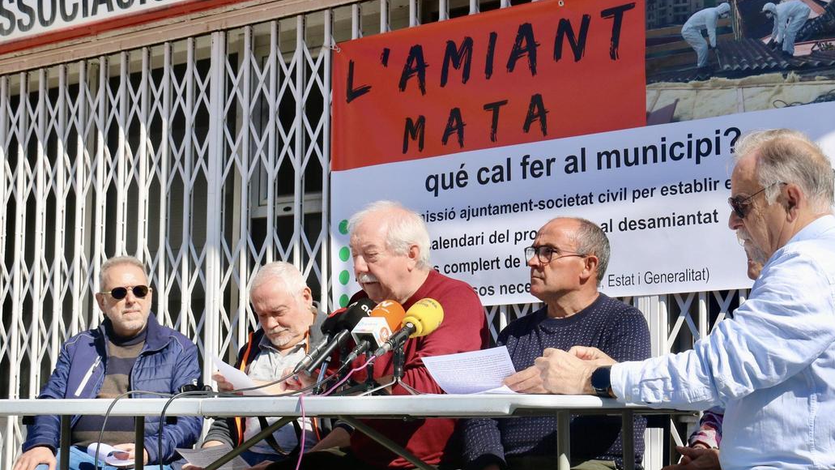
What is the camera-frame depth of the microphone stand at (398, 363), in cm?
265.2
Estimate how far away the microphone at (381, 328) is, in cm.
256.1
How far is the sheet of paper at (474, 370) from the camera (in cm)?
240.0
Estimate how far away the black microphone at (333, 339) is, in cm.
265.2
